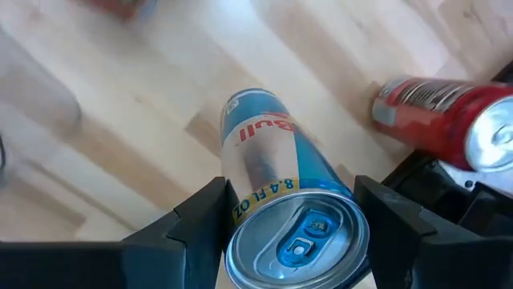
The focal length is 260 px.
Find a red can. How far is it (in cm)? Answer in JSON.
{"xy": [447, 116], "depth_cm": 17.8}
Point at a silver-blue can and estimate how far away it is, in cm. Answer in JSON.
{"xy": [296, 248], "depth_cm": 8.7}
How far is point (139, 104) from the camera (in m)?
0.26
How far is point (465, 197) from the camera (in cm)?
21.9
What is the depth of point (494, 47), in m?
0.28
